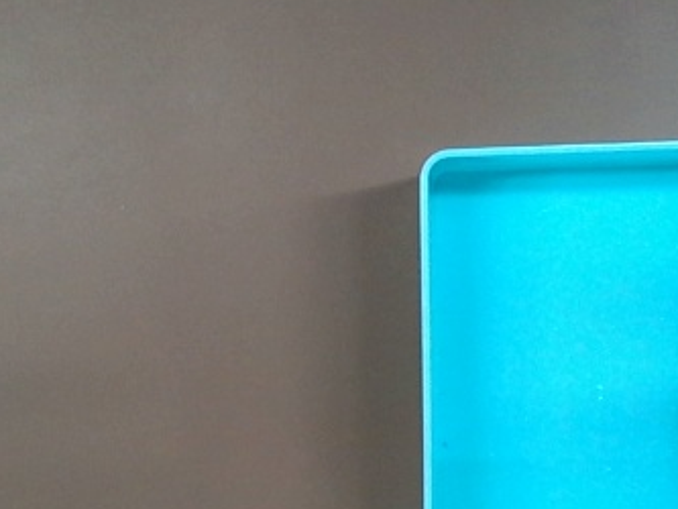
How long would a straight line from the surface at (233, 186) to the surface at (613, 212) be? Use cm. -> 24.9
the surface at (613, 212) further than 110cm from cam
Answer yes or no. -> No.
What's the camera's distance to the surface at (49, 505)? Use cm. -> 56.1
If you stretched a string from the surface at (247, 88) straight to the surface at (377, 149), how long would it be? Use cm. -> 9.4
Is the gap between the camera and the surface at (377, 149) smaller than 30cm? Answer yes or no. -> No.
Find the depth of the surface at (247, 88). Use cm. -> 52.6
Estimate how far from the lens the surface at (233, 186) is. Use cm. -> 53.2
